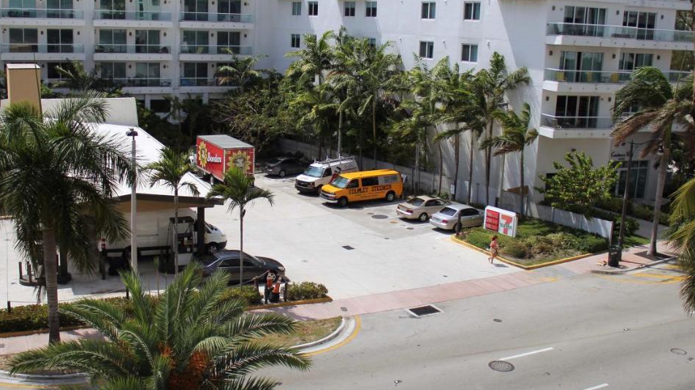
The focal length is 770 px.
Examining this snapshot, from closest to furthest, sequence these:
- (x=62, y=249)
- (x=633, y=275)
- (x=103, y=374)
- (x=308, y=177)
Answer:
(x=103, y=374), (x=62, y=249), (x=633, y=275), (x=308, y=177)

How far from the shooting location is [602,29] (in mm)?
38218

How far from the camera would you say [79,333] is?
71.2ft

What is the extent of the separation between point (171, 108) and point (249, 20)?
9.54 metres

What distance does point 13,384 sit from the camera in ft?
60.0

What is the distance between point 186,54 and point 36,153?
37.7 m

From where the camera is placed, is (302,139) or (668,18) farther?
(302,139)

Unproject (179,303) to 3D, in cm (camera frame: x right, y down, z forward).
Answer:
(-280, 180, 1268)

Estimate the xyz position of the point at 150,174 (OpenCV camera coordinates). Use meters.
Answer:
(-6.91, -0.71, 26.79)

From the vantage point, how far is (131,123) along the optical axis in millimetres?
40765

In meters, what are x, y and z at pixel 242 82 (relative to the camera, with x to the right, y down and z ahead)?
(-7.14, -7.71, 52.31)

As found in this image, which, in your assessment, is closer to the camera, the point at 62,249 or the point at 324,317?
the point at 62,249

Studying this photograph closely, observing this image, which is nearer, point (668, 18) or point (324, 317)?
point (324, 317)

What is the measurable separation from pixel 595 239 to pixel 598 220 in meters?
1.29

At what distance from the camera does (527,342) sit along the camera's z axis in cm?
2241

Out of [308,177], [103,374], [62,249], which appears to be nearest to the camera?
[103,374]

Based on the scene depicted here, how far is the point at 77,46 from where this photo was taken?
51490mm

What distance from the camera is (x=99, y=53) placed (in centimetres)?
5173

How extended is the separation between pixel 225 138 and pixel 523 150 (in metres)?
15.6

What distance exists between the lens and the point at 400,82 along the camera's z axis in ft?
140

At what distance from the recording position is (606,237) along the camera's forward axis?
3354cm

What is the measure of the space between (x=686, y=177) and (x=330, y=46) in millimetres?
22644

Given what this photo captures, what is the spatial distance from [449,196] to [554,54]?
29.0 feet
